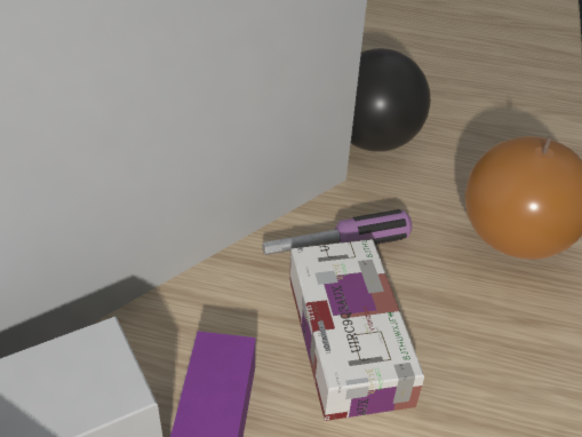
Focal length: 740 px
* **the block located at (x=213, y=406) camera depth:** 32.6 cm.
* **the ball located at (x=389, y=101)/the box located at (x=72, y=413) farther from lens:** The ball.
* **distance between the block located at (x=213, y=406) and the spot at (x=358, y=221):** 14.6 cm.
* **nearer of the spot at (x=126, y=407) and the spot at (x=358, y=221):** The spot at (x=126, y=407).
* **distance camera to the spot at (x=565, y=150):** 40.4 cm.
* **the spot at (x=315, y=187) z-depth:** 45.7 cm.
